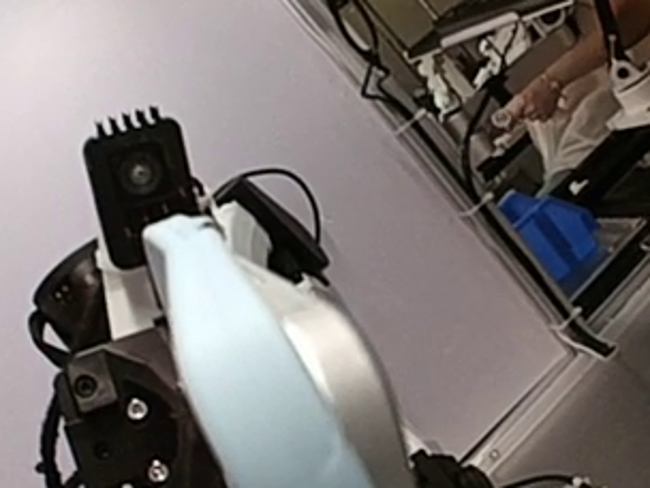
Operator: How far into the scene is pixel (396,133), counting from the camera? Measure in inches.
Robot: 29.9 inches
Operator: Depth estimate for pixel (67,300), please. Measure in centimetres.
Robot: 31.1 centimetres
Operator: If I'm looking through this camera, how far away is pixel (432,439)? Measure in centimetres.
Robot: 77.6 centimetres
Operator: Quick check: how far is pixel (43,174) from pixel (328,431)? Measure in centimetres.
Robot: 69.8 centimetres
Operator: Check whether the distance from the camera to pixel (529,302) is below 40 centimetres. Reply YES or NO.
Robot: NO
